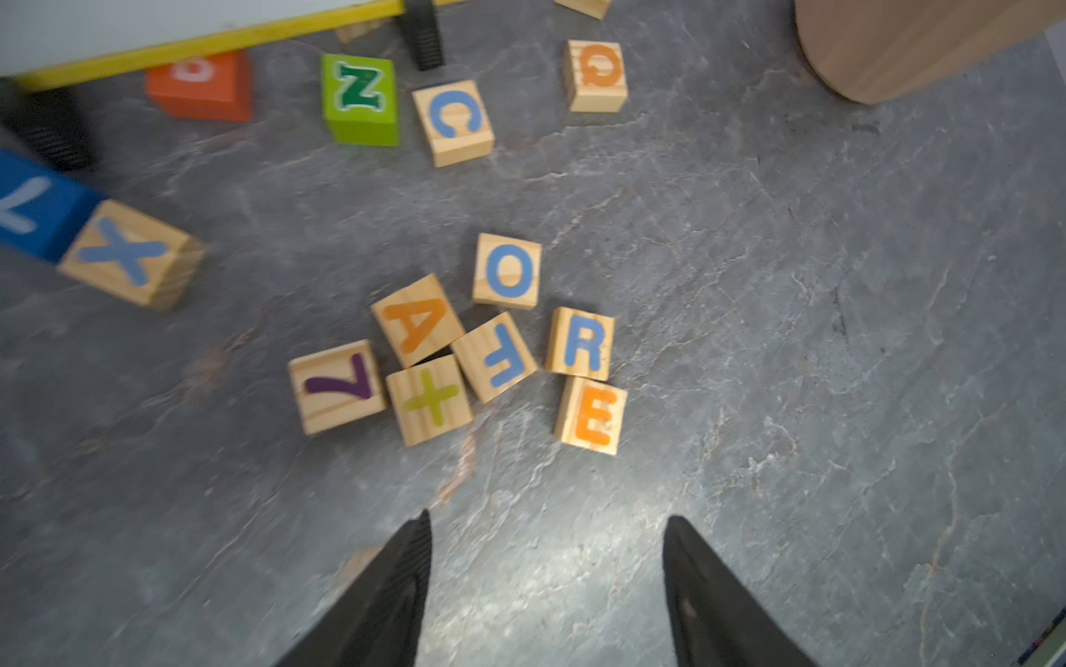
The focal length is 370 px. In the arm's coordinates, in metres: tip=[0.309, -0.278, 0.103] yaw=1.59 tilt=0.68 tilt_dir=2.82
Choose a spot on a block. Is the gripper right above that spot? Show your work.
Block: pixel (131, 255)
Where the gripper would land: (488, 473)
Offset right in the image ≈ -0.138 m
Offset up in the image ≈ 0.084 m
Image right, in the arm's axes = (cos(yaw), sin(yaw)) = (cos(1.59), sin(1.59)) = (-0.019, 1.000)
Image up, in the arm's axes = (-sin(yaw), cos(yaw)) = (-1.000, -0.019)
Move = offset right · image right + offset up · image up = -0.138 · (-0.019, 1.000) + 0.084 · (-1.000, -0.019) = (-0.081, -0.140) m
New position = tip + move = (0.309, -0.278) + (-0.081, -0.140) = (0.228, -0.418) m
Distance to move = √((-0.081)² + (-0.140)²) = 0.162 m
Lined up (within 0.02 m)? 0.162 ≥ 0.02, so no
